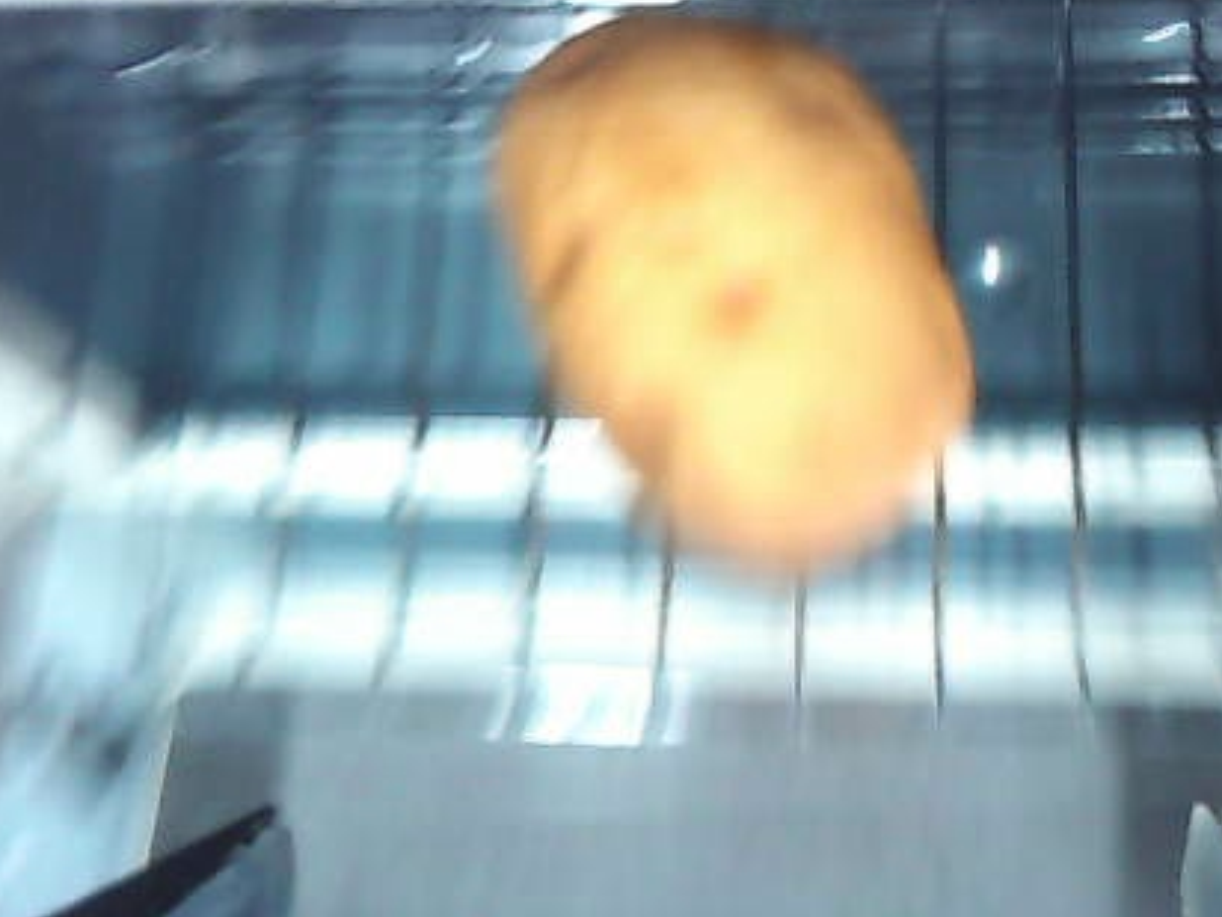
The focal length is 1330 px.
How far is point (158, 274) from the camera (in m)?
0.264
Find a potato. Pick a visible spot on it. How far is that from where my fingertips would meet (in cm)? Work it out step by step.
Where the fingertips would meet: at (760, 841), depth ≈ 13.4 cm
Potato: at (716, 224), depth ≈ 17.9 cm
Ahead = object depth - fingertip depth = 17.9 - 13.4 = 4.5 cm
Right of the fingertips ≈ -0.6 cm
Down from the fingertips ≈ -7.4 cm
Straight-line distance = sqrt(ahead^2 + right^2 + down^2) = sqrt(4.5^2 + (-0.6)^2 + (-7.4)^2) = 8.7 cm
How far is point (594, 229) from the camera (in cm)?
18.3
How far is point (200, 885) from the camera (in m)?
0.091
